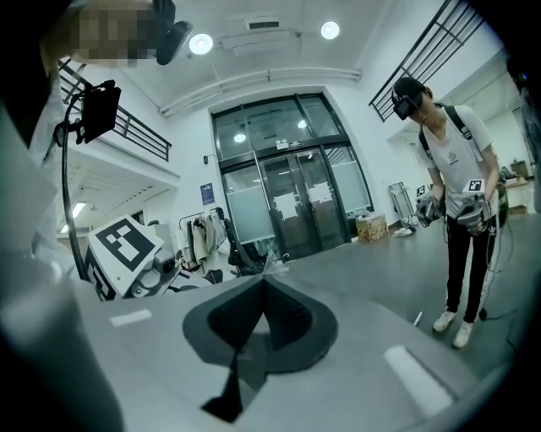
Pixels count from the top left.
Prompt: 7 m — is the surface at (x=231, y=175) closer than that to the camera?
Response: Yes

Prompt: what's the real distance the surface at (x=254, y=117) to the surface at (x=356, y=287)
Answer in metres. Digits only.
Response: 4.28

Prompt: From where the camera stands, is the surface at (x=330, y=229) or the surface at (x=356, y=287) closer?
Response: surface at (x=356, y=287)

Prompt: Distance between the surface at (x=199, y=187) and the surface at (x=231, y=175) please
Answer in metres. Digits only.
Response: 0.81

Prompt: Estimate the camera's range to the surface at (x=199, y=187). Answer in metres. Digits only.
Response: 2.69

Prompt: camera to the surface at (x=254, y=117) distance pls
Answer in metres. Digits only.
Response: 3.11

